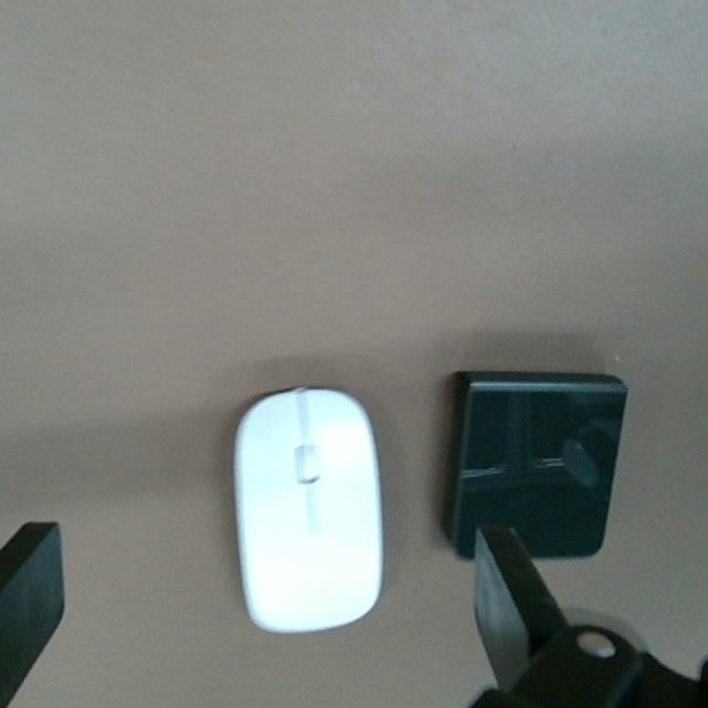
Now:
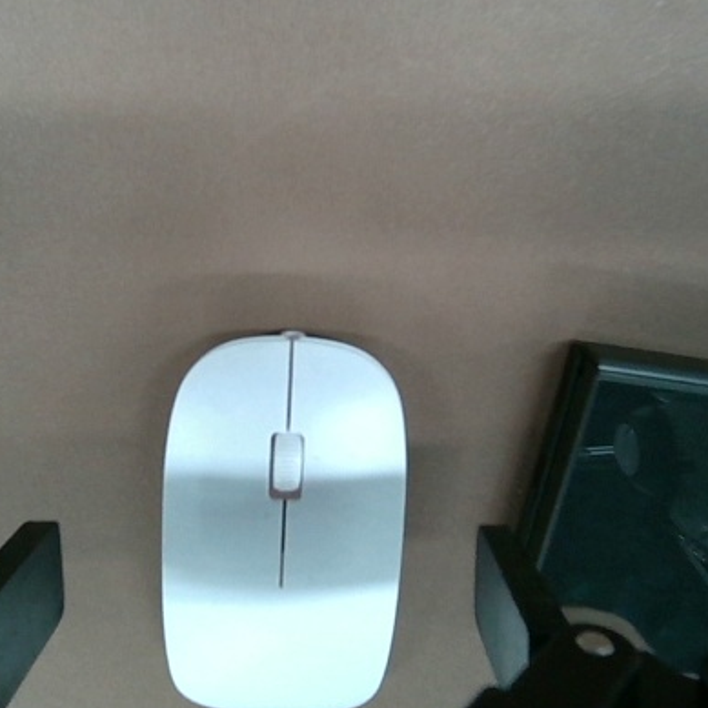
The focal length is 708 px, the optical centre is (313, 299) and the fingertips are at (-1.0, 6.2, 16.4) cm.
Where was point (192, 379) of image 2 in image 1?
[246, 423]
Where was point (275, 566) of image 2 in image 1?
[305, 525]
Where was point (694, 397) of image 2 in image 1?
[527, 395]
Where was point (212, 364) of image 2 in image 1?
[255, 413]
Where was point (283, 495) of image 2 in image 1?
[305, 482]
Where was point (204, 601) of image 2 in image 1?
[267, 553]
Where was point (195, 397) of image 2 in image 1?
[248, 433]
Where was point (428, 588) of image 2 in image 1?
[398, 538]
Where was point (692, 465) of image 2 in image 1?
[532, 436]
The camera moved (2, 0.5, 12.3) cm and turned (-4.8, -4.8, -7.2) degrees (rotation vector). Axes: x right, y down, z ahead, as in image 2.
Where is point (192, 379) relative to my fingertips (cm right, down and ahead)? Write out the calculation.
Same point in image 1: (246, 423)
Lens distortion: small
Without the rotation = (246, 423) rotated by (4.8, 4.8, 7.2) degrees = (295, 357)
Shift in x = 295 - 192 = 103 px
Pixels from centre = 295 - 313 = -18 px
Depth = (focal length * move right - pixels from centre * move ahead) / shift = (708 * 2 - (-18) * 12.3) / 103 = (1416 - (-221.4)) / 103 = 1637.4 / 103 = 15.9 cm
Right of the camera = (x - centre x) * depth / focal length = (192 - 313) * 15.9 / 708 = -2.7 cm
Down from the camera = (y - centre y) * depth / focal length = (379 - 299) * 15.9 / 708 = 1.8 cm
From the fingertips = (right, down, depth) - fingertips = (-2.7, 1.8, 15.9) - (-1.0, 6.2, 16.4) = (-1.7, -4.4, -0.5) cm
Would closing now pinch that exact spot? no
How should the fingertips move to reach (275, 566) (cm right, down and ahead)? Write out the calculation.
Same point in image 1: (305, 525)
Lens distortion: small
Without the rotation = (305, 525) rotated by (4.8, 4.8, 7.2) degrees = (340, 462)
Shift in y = 462 - 566 = -104 px
Pixels from centre = 462 - 299 = 163 px
Depth = (focal length * move down - pixels from centre * move ahead) / shift = (708 * 0.5 - 163 * 12.3) / (-104) = (354 - 2004.9) / (-104) = -1650.9 / (-104) = 15.9 cm
Right of the camera = (x - centre x) * depth / focal length = (275 - 313) * 15.9 / 708 = -0.9 cm
Down from the camera = (y - centre y) * depth / focal length = (566 - 299) * 15.9 / 708 = 6.0 cm
From the fingertips = (right, down, depth) - fingertips = (-0.9, 6.0, 15.9) - (-1.0, 6.2, 16.4) = (0.1, -0.2, -0.5) cm
Would closing now pinch that exact spot? yes
